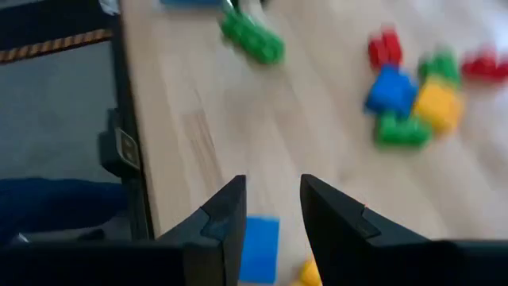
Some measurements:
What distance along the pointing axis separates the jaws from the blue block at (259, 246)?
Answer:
4.7 inches
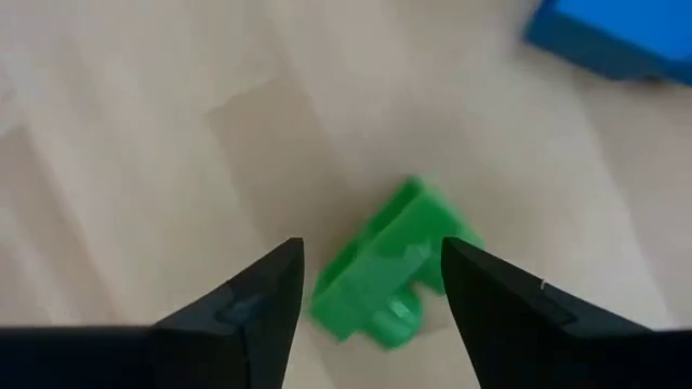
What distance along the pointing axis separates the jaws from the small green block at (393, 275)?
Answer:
0.4 inches
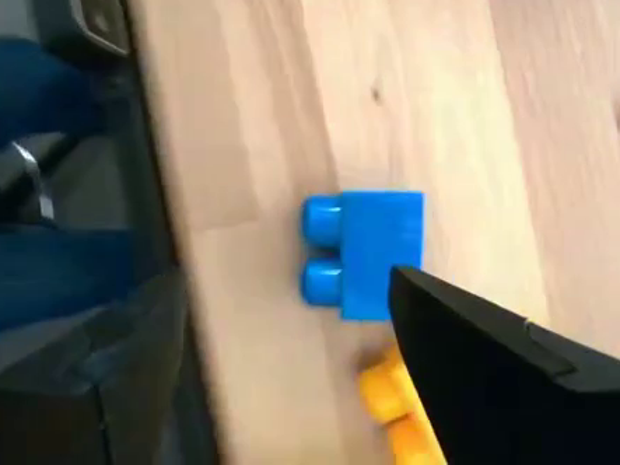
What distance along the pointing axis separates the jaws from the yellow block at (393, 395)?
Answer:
3.2 inches
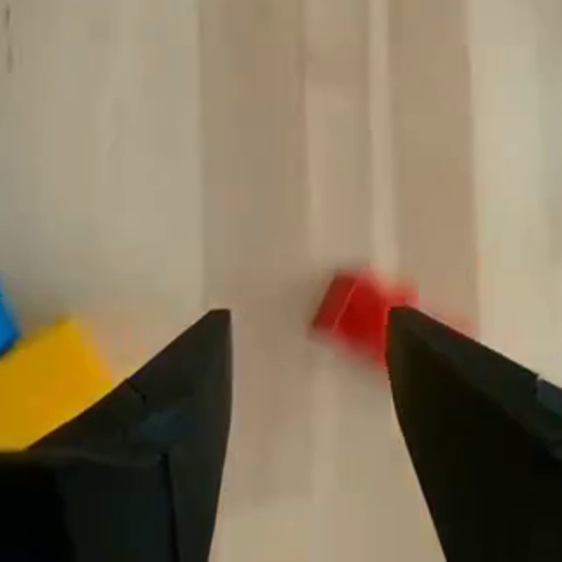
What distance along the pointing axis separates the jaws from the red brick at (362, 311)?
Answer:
4.8 inches
